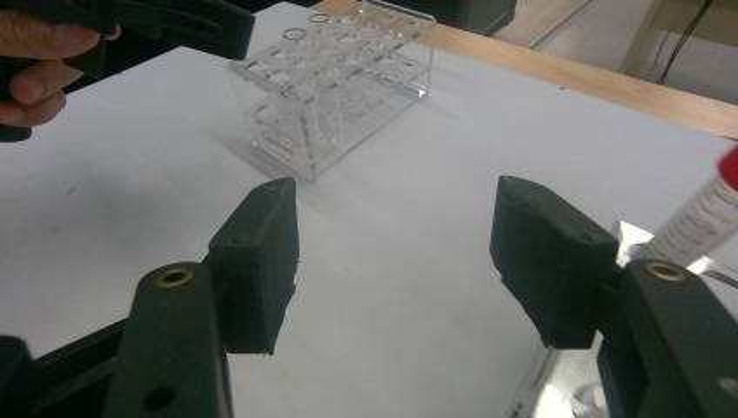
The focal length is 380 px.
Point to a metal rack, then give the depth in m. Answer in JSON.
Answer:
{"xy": [564, 387], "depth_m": 0.122}

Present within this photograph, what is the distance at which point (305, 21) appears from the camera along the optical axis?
494 mm

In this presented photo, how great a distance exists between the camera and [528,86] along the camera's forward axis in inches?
14.64

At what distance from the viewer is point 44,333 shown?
0.22 metres

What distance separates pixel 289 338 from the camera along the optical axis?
0.692ft

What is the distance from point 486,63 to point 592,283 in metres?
0.38

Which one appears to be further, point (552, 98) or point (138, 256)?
point (552, 98)

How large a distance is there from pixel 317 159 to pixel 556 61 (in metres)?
0.33

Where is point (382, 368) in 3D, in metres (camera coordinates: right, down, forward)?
(0.007, 0.084, 0.199)

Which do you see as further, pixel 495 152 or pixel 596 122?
pixel 596 122

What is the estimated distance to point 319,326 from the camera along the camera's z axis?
21.6 cm

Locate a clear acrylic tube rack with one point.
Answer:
(336, 82)

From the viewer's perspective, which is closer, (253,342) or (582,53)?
(253,342)

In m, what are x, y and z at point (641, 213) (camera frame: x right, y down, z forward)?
(0.190, 0.003, 0.262)

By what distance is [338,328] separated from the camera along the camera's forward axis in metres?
0.21

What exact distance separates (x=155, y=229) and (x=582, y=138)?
0.34m

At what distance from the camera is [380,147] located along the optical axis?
318 mm

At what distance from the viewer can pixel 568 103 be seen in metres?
0.35

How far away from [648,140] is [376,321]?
27.6cm
